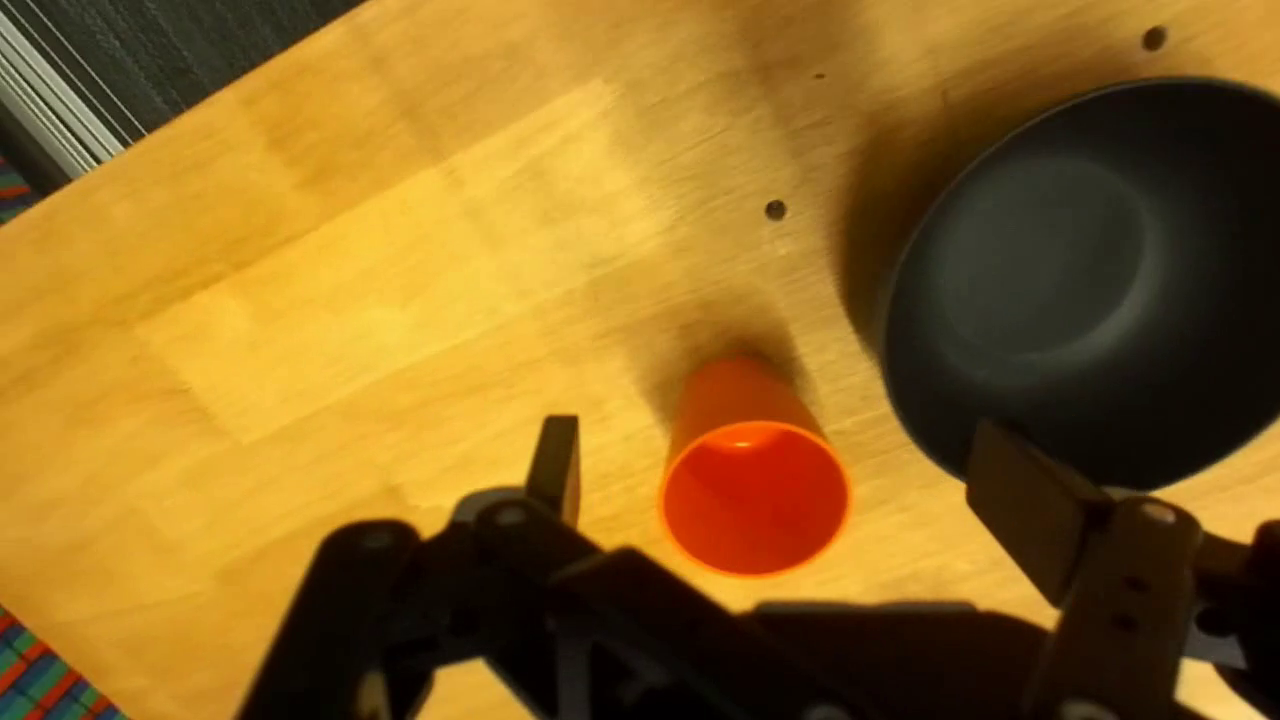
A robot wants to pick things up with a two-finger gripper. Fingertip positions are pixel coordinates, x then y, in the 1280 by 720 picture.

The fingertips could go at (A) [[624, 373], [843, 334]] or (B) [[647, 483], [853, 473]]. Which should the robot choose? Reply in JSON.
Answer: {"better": "B", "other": "slips"}

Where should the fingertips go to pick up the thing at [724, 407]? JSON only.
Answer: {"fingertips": [[646, 479], [855, 451]]}

